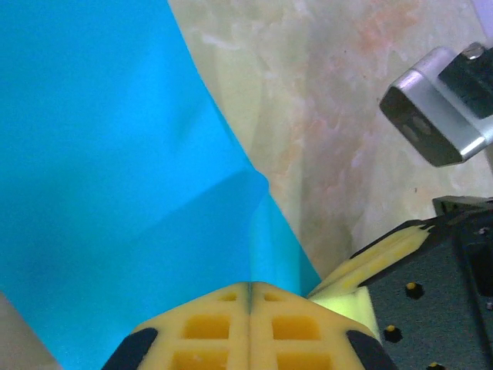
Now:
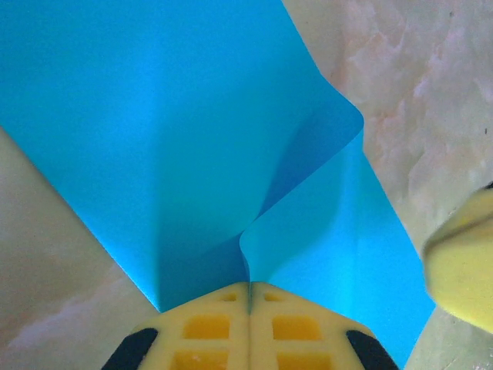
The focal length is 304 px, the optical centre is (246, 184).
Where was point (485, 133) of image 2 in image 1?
[415, 192]
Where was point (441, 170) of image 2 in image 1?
[379, 226]
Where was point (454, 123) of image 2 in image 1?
[388, 186]
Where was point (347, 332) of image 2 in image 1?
on the gripper
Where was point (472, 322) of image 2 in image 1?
moved
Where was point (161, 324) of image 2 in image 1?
on the gripper
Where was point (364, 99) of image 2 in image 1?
[310, 173]
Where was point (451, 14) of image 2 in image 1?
[378, 99]
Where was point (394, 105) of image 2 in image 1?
[335, 175]
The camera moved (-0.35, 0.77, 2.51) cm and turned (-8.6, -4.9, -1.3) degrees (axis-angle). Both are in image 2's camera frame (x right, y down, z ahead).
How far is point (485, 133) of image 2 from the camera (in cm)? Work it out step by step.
In image 1: (415, 192)
Lens distortion: small
With the camera's turn undone = (415, 192) rotated by (8.6, 4.9, 1.3) degrees = (452, 150)
Disparity in x = 452 - 485 = -33 px
Pixels from centre = 452 - 246 = 206 px
Depth = (focal length * move right - pixels from centre * move ahead) / disparity = (304 * (-0.35) - 206 * 2.51) / (-33) = (-106.4 - 517.06) / (-33) = -623.46 / (-33) = 18.9 cm
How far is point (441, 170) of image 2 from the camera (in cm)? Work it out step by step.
In image 1: (379, 226)
Lens distortion: small
With the camera's turn undone = (379, 226) rotated by (8.6, 4.9, 1.3) degrees = (409, 184)
Disparity in x = 409 - 441 = -32 px
Pixels from centre = 409 - 246 = 163 px
Depth = (focal length * move right - pixels from centre * move ahead) / disparity = (304 * (-0.35) - 163 * 2.51) / (-32) = (-106.4 - 409.13) / (-32) = -515.53 / (-32) = 16.1 cm
